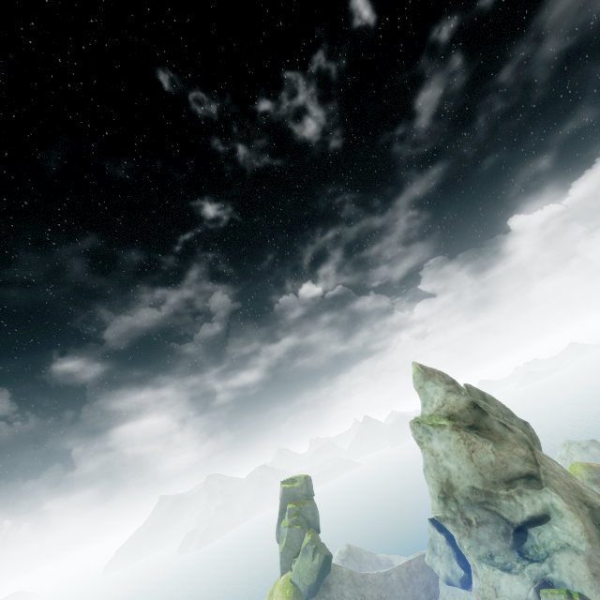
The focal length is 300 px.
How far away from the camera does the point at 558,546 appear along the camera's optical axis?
27.4 m

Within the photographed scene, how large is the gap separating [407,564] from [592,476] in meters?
33.3

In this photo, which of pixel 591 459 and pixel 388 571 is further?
pixel 591 459

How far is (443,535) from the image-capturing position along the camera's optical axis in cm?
4634

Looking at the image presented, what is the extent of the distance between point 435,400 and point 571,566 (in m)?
17.5

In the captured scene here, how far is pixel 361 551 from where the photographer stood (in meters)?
69.8

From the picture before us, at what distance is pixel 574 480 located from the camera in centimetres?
3108

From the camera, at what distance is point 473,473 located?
3306 cm

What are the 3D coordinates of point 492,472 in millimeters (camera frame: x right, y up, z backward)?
(20771, -18547, -32344)

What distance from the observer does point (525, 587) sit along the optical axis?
87.0ft

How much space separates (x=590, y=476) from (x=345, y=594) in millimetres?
43598

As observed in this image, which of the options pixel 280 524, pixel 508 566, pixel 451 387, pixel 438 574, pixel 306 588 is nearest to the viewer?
pixel 508 566

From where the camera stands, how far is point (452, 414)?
37094mm

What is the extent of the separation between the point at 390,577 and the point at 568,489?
37693mm

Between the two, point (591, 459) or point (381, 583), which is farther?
point (591, 459)

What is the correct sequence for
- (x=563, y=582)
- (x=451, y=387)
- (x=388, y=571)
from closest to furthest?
(x=563, y=582)
(x=451, y=387)
(x=388, y=571)

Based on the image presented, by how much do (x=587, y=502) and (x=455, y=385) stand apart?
16439 mm

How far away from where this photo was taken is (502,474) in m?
32.0

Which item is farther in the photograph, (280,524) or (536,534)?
(280,524)

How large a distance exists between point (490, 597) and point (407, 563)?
30.6 meters

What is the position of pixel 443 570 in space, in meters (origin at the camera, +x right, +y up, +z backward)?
(21.35, -40.12, -44.50)

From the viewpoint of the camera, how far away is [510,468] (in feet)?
105

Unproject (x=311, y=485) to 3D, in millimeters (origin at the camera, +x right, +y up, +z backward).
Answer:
(2443, -38594, -62531)
